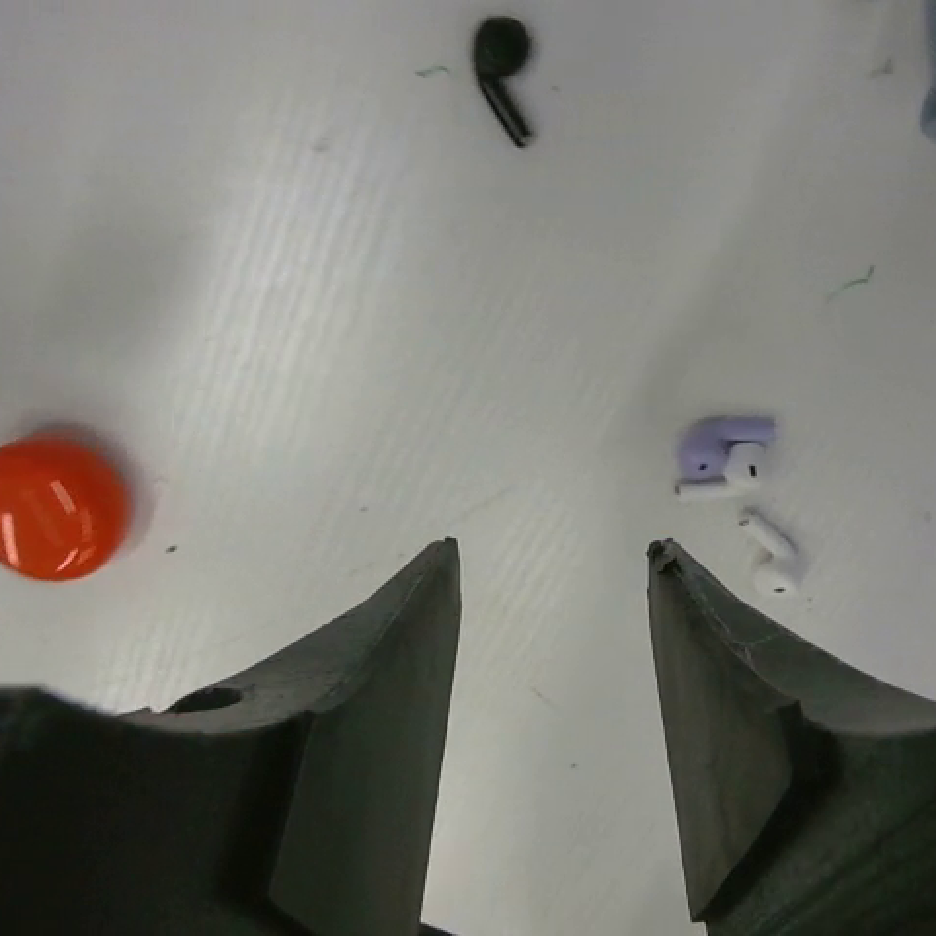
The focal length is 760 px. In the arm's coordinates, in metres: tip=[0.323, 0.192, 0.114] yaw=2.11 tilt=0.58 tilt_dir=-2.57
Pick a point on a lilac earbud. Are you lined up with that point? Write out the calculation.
Lilac earbud: at (708, 439)
Spot straight below the gripper: (562, 426)
Offset right in the image: about 0.047 m
Offset up in the image: about -0.003 m
Image right, in the arm's axes = (cos(yaw), sin(yaw)) = (cos(2.11), sin(2.11)) = (-0.513, 0.858)
Image up, in the arm's axes = (-sin(yaw), cos(yaw)) = (-0.858, -0.513)
Move = offset right * image right + offset up * image up = 0.047 * (-0.513, 0.858) + (-0.003) * (-0.858, -0.513) = (-0.022, 0.042) m
New position = tip + move = (0.323, 0.192) + (-0.022, 0.042) = (0.301, 0.234) m
Distance to move = sqrt((-0.022)^2 + 0.042^2) = 0.047 m
Lined up (within 0.02 m)? 0.047 >= 0.02, so no
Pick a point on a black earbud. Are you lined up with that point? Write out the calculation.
Black earbud: at (500, 43)
Spot straight below the gripper: (562, 426)
Offset right in the image: about -0.017 m
Offset up in the image: about 0.108 m
Image right, in the arm's axes = (cos(yaw), sin(yaw)) = (cos(2.11), sin(2.11)) = (-0.513, 0.858)
Image up, in the arm's axes = (-sin(yaw), cos(yaw)) = (-0.858, -0.513)
Move = offset right * image right + offset up * image up = -0.017 * (-0.513, 0.858) + 0.108 * (-0.858, -0.513) = (-0.084, -0.070) m
New position = tip + move = (0.323, 0.192) + (-0.084, -0.070) = (0.239, 0.122) m
Distance to move = sqrt((-0.084)^2 + (-0.070)^2) = 0.109 m
Lined up (within 0.02 m)? 0.109 >= 0.02, so no
